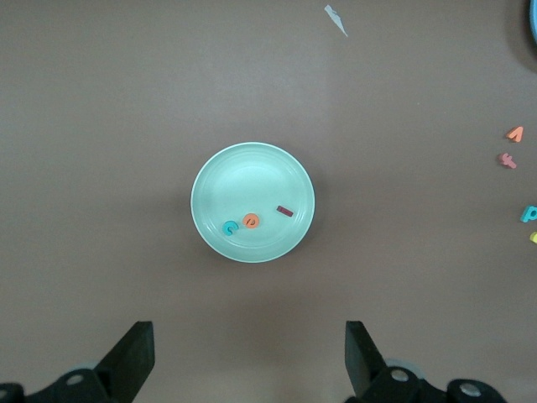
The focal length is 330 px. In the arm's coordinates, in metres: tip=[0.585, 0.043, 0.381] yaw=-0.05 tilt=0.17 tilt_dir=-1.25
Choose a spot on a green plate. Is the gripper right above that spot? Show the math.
Green plate: pixel (256, 178)
Where the gripper would land: (250, 186)
Offset right in the image ≈ 0.009 m
Offset up in the image ≈ 0.013 m
Image right, in the arm's axes = (cos(yaw), sin(yaw)) = (cos(-0.05), sin(-0.05)) = (0.999, -0.050)
Image up, in the arm's axes = (-sin(yaw), cos(yaw)) = (0.050, 0.999)
Move = offset right × image right + offset up × image up = 0.009 × (0.999, -0.050) + 0.013 × (0.050, 0.999) = (0.010, 0.013) m
Goal = tip + move = (0.585, 0.043) + (0.010, 0.013) = (0.595, 0.056) m
Length of the move = √(0.010² + 0.013²) = 0.016 m
Lined up (within 0.02 m)? 0.016 < 0.02, so yes
